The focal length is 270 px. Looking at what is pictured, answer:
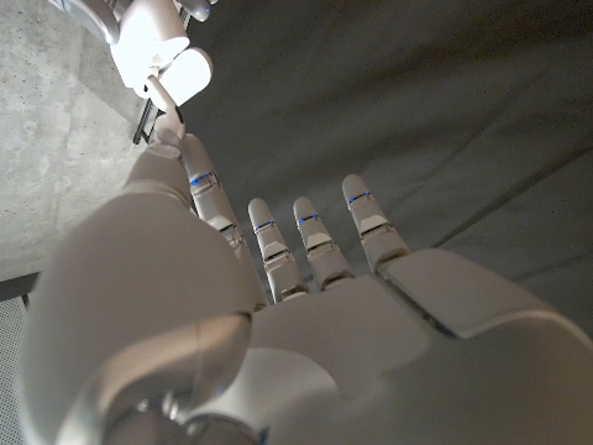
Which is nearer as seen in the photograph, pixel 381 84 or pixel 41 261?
pixel 381 84

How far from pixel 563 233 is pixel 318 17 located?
0.48m

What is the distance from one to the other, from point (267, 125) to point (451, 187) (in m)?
0.37

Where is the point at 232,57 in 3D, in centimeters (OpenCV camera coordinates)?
(-15.0, -34.8, 62.8)

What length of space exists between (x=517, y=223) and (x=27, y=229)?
52.25 inches

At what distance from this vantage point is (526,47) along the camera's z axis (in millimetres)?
384

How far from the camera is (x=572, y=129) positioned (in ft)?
1.25

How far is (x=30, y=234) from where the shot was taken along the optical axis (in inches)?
34.69

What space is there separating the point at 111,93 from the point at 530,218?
98.3cm

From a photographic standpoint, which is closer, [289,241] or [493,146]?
[493,146]

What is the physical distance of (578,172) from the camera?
0.39 metres

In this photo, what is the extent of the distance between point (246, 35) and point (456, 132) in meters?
0.45

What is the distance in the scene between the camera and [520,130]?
0.41 metres

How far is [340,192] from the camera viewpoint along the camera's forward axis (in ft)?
1.83

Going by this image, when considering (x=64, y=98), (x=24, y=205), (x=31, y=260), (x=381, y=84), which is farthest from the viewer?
(x=31, y=260)

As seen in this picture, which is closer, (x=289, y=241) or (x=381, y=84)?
(x=381, y=84)

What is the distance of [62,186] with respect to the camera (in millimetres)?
842

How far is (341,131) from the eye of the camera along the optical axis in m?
0.53

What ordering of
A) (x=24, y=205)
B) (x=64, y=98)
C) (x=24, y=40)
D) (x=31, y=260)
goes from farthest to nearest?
(x=31, y=260) > (x=24, y=205) > (x=64, y=98) > (x=24, y=40)

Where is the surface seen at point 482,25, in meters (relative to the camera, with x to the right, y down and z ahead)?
(0.240, -0.238, 0.401)

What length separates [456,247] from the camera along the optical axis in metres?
0.47

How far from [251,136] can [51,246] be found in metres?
0.98

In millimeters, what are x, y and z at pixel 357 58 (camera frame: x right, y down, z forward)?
(99, -255, 489)
